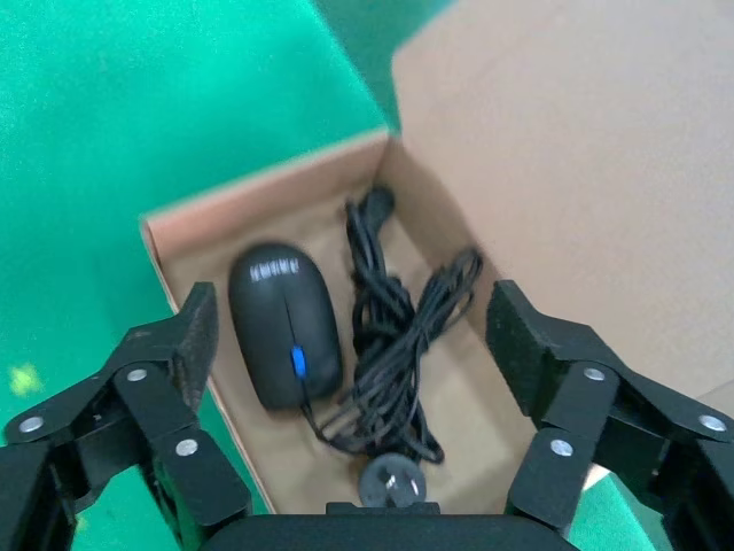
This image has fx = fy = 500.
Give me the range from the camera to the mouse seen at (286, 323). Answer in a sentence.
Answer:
The depth is 12.0 in.
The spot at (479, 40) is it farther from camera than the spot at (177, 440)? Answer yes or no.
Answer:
yes
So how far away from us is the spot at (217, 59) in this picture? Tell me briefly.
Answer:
Maybe 16.6 in.
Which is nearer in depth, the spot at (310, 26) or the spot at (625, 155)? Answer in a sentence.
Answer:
That would be the spot at (625, 155).
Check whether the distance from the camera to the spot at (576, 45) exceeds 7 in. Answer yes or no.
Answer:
yes
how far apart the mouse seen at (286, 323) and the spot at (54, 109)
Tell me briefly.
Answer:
Close to 9.7 in.
